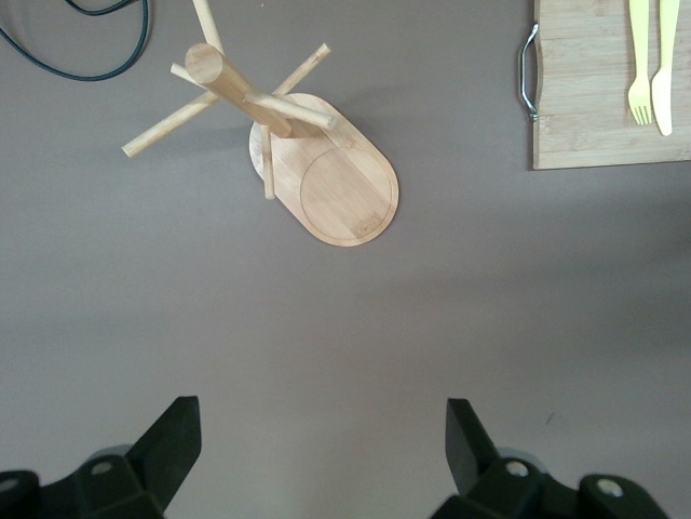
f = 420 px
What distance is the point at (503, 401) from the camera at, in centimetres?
60.6
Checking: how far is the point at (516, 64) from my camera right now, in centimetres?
52.9
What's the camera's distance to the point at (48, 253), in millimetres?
576
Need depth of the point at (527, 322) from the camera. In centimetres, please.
58.6
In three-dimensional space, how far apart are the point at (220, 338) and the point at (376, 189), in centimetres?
30.2
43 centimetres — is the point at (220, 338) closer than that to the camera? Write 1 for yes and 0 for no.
0
